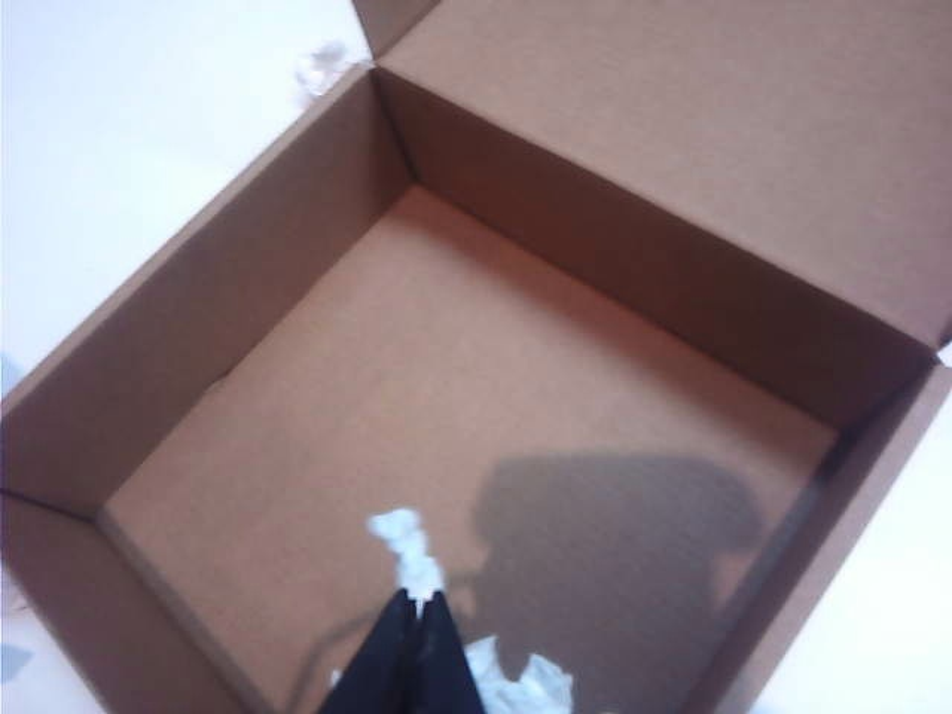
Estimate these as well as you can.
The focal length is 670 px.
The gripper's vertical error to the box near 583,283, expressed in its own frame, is 0.027 m down.
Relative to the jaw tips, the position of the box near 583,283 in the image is higher.
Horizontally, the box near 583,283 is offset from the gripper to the right.
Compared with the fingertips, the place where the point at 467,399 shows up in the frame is higher.
